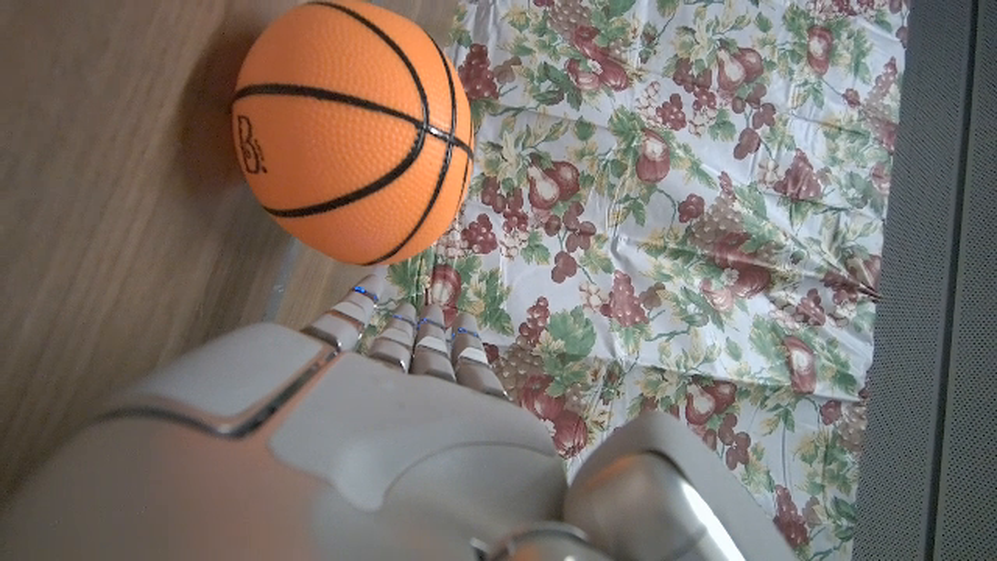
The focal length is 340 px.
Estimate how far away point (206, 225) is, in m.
0.160
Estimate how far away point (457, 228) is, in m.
0.535
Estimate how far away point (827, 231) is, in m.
0.615
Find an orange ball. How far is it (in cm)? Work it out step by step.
Pixel: (351, 114)
Edges: (234, 132), (472, 132)
Span in the image = 472 - 234 = 238 px
True span ≈ 9.7 cm
Depth = focal length × true span / span in the image = 340 × 9.7 / 238 = 13.9 cm
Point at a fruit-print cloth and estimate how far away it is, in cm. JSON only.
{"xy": [656, 256], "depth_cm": 59.1}
